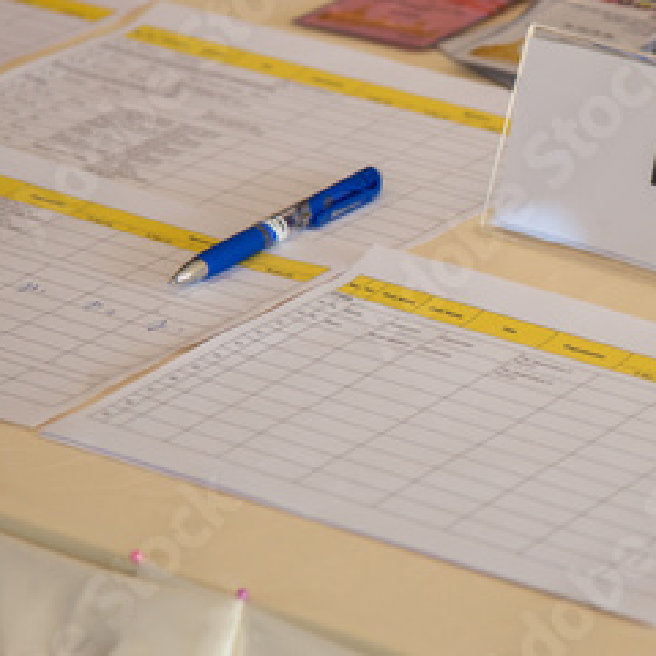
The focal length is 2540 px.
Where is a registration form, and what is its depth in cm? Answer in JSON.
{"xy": [515, 430], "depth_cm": 98.4}
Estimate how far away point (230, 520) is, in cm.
93.6
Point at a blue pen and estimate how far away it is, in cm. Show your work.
Position in the image: (285, 225)
Endpoints: (173, 280), (381, 176)
Span in pixels = √((381 - 173)² + (280 - 176)²) = 233 px
Actual span ≈ 10.3 cm
Depth = focal length × actual span / span in pixels = 2540 × 10.3 / 233 = 112.3 cm
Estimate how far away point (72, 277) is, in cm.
108.1
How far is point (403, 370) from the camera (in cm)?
101.7
